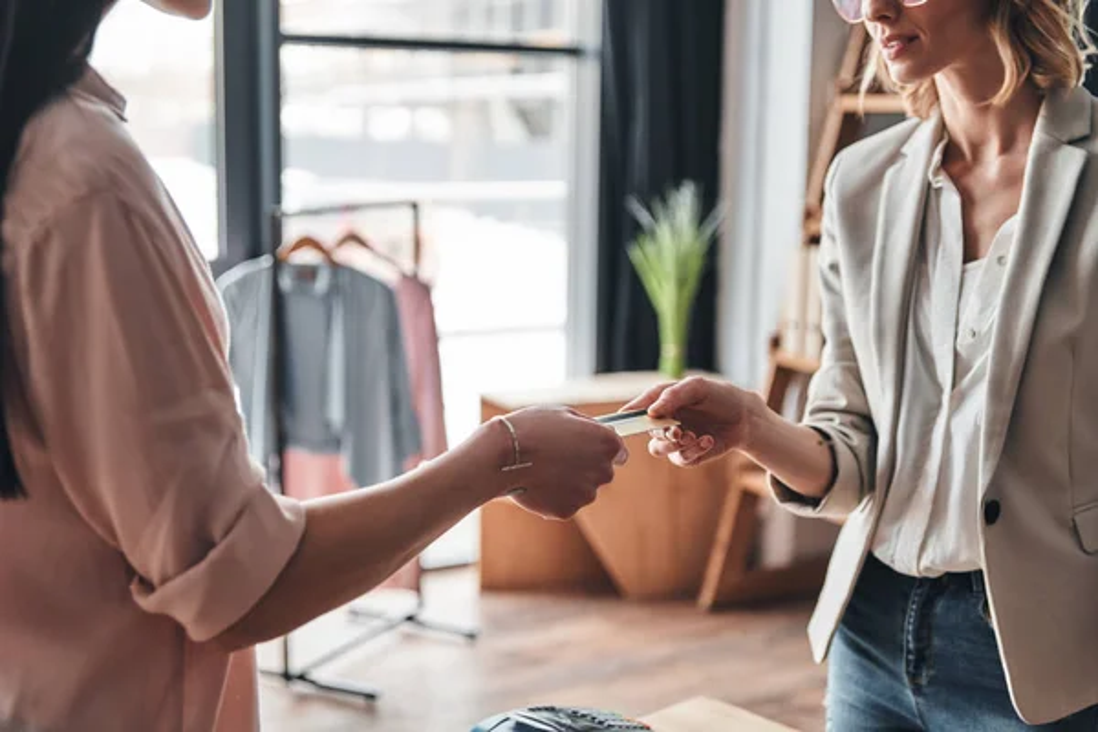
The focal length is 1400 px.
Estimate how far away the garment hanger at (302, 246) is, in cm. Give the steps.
Edge pixels: (278, 251), (332, 253)
Physical span ≈ 13.5 cm
Span in the image = √((332 − 278)² + (253 − 251)²) = 54 px
Distance = focal length × physical span / span in the image = 1400 × 13.5 / 54 = 350.0 cm
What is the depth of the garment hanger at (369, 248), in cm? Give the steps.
Edge pixels: (332, 247), (406, 272)
Physical span ≈ 20.3 cm
Span in the image = √((406 − 332)² + (272 − 247)²) = 78 px
Distance = focal length × physical span / span in the image = 1400 × 20.3 / 78 = 364.4 cm
